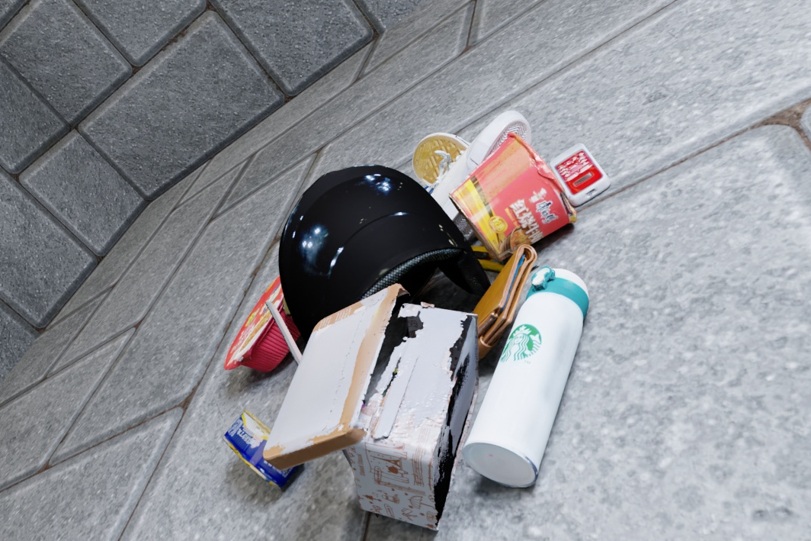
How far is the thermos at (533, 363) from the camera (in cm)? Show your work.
Edges: (574, 273), (492, 480)
Real size across the line of sight ≈ 21.2 cm
Size in pixels = √((574 - 492)² + (480 - 273)²) = 223 px
Focal length ≈ 700 px
Depth = focal length · real size / size in pixels = 700 · 21.2 / 223 = 66.5 cm
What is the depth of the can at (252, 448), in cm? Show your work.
Edges: (233, 423), (293, 480)
Real size across the line of sight ≈ 10.5 cm
Size in pixels = √((293 - 233)² + (480 - 423)²) = 83 px
Depth = focal length · real size / size in pixels = 700 · 10.5 / 83 = 88.6 cm
